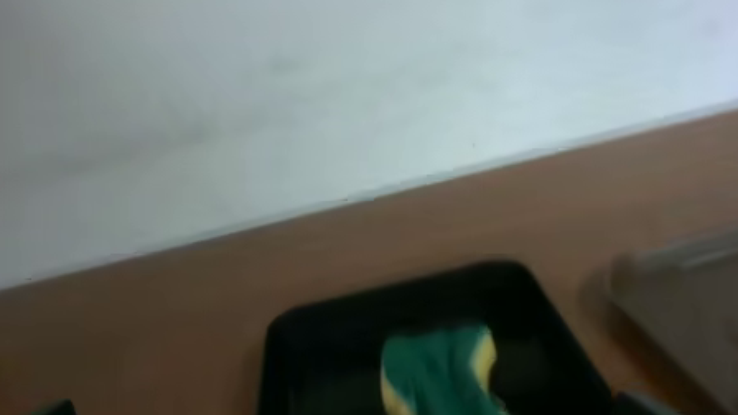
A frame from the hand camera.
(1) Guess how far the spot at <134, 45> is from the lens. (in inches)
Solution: 21.4 in or so.
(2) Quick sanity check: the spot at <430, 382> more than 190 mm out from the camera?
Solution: Yep.
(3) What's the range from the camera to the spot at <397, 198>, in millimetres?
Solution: It's roughly 618 mm from the lens.
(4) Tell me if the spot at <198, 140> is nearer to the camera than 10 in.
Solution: Nope.
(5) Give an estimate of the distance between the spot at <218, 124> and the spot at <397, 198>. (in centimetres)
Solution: My estimate is 21.6 cm.
